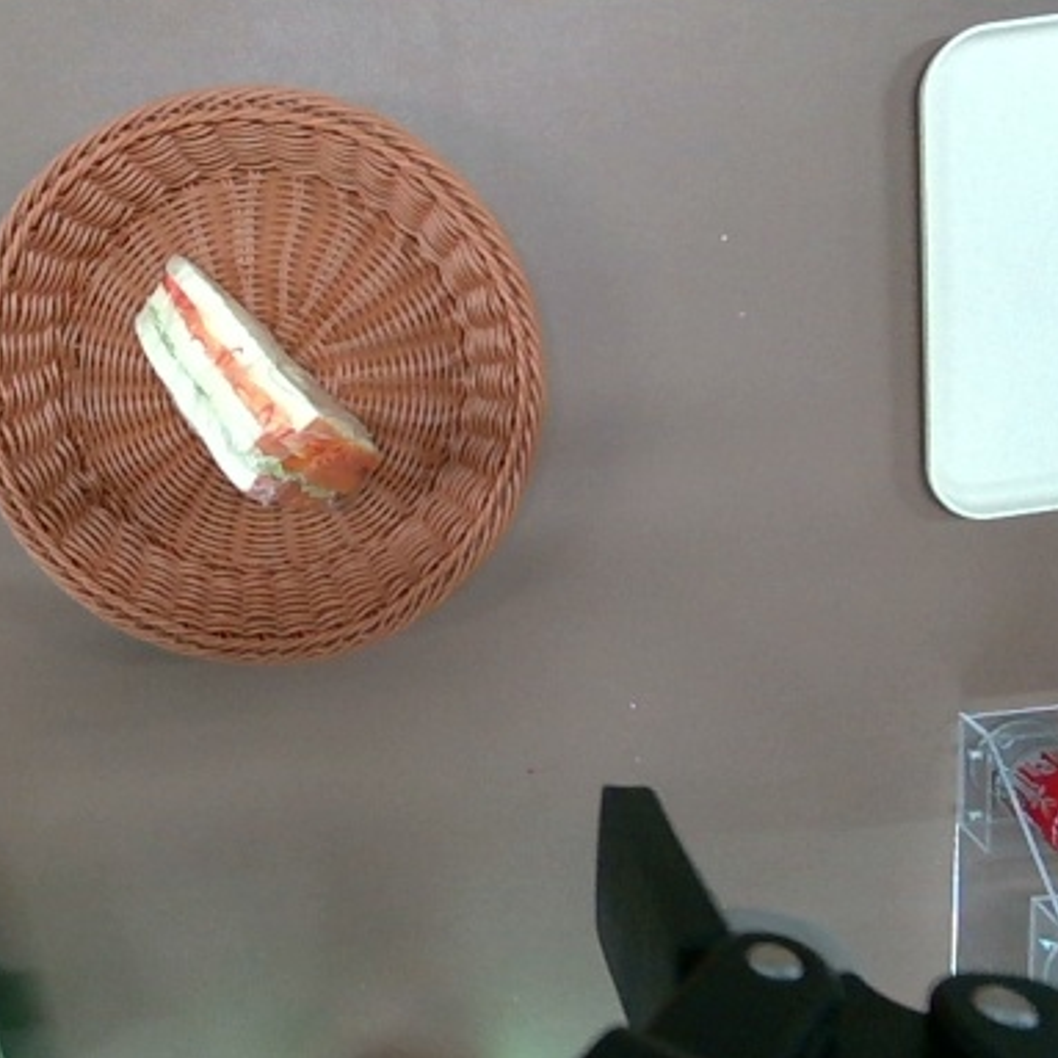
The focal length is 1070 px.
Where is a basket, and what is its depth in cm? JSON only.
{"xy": [299, 197], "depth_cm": 56.1}
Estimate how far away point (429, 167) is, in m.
0.52
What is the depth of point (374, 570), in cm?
58.8
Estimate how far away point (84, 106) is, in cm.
56.4
